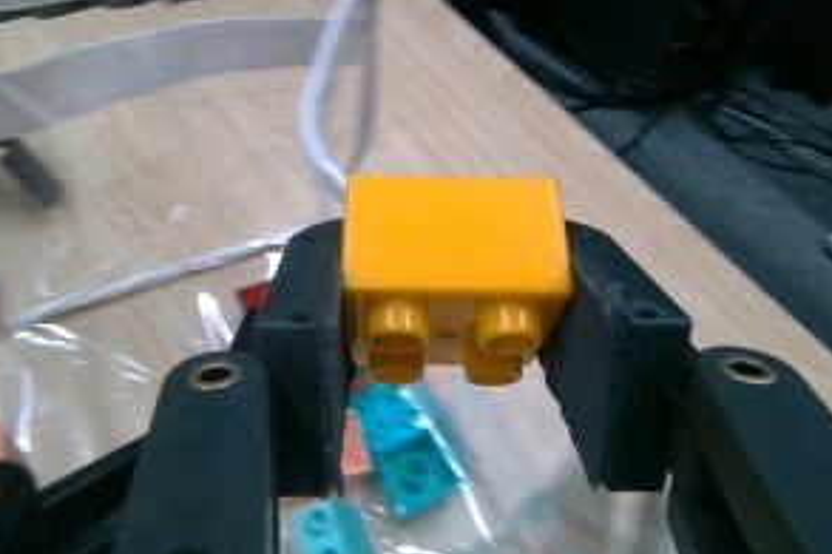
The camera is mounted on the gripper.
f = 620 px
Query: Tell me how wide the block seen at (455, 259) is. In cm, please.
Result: Looks like 3.0 centimetres.
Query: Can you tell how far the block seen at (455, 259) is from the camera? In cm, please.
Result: Roughly 8.3 centimetres.
